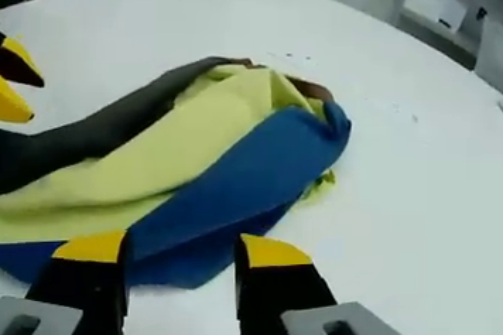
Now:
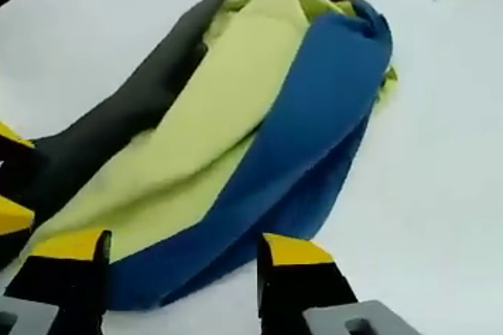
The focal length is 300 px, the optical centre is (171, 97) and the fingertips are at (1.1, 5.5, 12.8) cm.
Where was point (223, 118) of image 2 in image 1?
[160, 168]
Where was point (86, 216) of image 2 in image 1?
[28, 204]
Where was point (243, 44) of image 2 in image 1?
[205, 113]
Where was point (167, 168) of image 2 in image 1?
[99, 192]
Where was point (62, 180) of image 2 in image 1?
[15, 172]
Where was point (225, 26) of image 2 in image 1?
[199, 91]
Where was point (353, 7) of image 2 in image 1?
[324, 107]
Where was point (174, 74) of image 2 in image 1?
[134, 121]
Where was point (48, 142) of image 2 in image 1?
[19, 138]
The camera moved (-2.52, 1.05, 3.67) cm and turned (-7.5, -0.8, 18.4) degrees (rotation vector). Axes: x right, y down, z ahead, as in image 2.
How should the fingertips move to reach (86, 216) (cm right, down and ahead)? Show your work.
In image 1: (28, 204)
Lens distortion: too large to triangulate
Estimated depth ~ 14.7 cm
Right of the camera ~ -4.5 cm
Down from the camera ~ 6.4 cm
Offset = (right, down, depth) - fingertips = (-4.5, 6.4, 14.7) - (1.1, 5.5, 12.8) = (-5.6, 0.9, 1.9) cm
Between the fingers? no
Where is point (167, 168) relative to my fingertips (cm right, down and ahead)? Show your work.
In image 1: (99, 192)
Lens distortion: too large to triangulate
Estimated depth ~ 15.6 cm
Right of the camera = (x - centre x) * depth / focal length = (167 - 171) * 15.6 / 300 = -0.2 cm
Down from the camera = (y - centre y) * depth / focal length = (168 - 97) * 15.6 / 300 = 3.7 cm
Offset = (right, down, depth) - fingertips = (-0.2, 3.7, 15.6) - (1.1, 5.5, 12.8) = (-1.3, -1.8, 2.8) cm
Between the fingers? no
